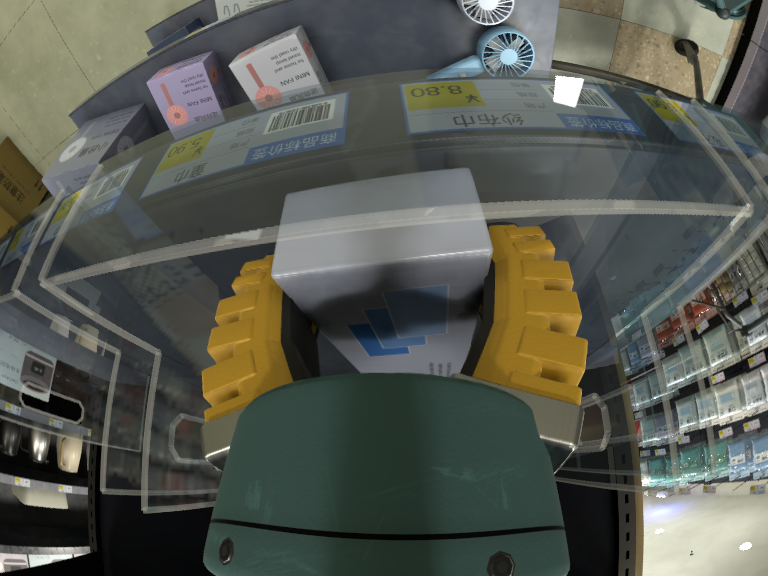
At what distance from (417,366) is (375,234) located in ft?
0.346

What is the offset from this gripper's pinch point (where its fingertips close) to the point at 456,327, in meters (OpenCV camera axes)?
(0.025, 0.017, 0.005)

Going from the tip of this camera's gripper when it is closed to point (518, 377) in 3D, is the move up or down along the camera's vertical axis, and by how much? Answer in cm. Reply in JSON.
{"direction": "down", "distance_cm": 2.0}

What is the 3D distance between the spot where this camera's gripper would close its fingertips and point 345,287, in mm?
29

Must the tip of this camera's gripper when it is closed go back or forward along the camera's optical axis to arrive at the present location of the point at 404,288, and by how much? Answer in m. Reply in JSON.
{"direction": "back", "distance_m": 0.024}

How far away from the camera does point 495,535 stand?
0.029 m

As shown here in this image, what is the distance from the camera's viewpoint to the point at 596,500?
1.016 feet

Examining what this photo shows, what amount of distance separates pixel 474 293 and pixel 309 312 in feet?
0.178

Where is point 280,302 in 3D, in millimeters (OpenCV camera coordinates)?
(-32, 4, 96)

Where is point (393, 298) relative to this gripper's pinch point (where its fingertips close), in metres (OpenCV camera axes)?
(0.000, 0.005, -0.018)

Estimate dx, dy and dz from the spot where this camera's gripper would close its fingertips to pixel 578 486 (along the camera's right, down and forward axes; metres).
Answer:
(0.260, 0.270, 0.208)

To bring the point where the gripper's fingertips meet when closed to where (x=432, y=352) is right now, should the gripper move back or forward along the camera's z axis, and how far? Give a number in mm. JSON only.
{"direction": "forward", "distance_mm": 33}

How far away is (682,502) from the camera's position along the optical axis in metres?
2.703

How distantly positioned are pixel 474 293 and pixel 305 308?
54 mm

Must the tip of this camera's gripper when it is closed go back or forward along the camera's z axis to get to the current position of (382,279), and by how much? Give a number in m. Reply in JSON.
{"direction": "back", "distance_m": 0.029}

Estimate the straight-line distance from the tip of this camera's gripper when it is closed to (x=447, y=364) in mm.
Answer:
77

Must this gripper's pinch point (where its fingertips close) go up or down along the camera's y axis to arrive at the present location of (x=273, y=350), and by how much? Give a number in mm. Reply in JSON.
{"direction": "down", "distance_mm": 18}

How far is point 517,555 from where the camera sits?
1.08 inches

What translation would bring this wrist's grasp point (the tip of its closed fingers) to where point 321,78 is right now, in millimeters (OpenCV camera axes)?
(-96, -310, 290)

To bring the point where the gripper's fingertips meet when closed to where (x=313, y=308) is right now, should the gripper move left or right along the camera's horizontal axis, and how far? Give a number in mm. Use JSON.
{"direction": "left", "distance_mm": 26}
